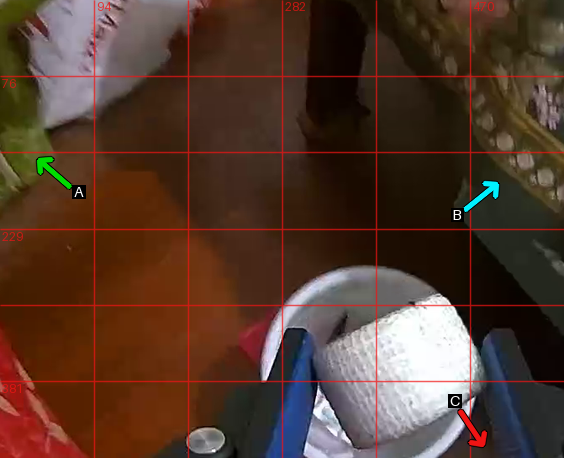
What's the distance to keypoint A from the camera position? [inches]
27.2
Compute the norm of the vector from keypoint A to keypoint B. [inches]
24.8
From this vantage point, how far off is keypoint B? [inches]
12.2
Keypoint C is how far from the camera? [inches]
22.2
